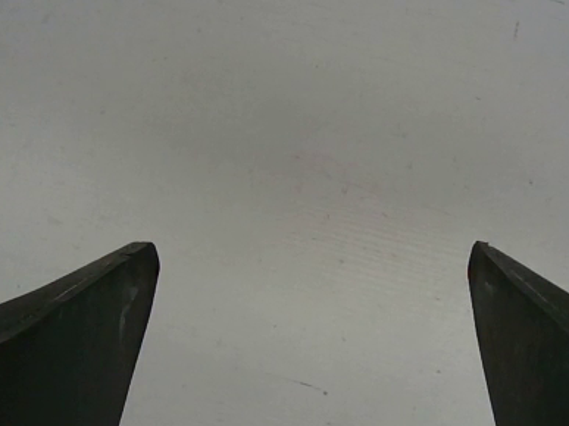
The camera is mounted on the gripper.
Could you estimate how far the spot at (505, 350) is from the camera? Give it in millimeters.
Approximately 119 millimeters.
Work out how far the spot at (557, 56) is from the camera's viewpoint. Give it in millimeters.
Approximately 390 millimeters.
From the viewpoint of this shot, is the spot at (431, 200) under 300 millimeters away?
No.
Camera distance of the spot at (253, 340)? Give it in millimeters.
Approximately 375 millimeters.
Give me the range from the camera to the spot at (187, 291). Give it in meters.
Approximately 0.386 meters.
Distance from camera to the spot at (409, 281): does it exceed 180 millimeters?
Yes.
